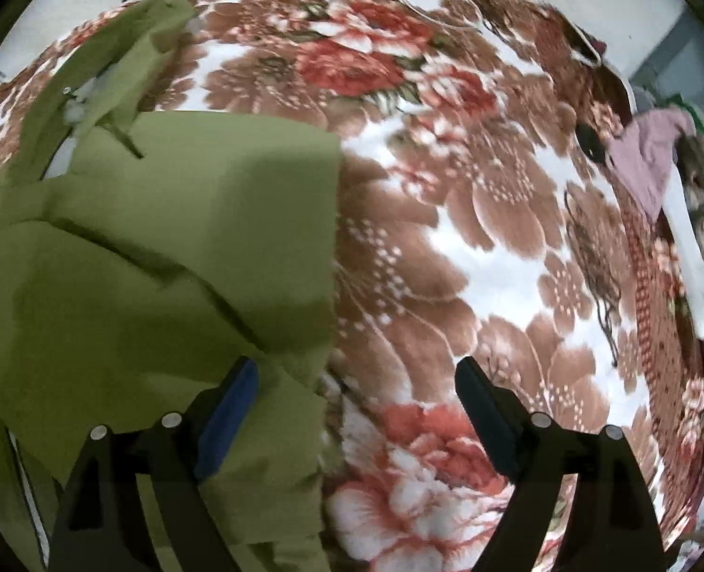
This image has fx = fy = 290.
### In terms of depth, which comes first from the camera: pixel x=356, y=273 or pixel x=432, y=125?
pixel x=356, y=273

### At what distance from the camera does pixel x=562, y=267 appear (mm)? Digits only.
241

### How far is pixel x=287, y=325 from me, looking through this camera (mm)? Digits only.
163

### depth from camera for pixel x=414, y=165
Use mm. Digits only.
241

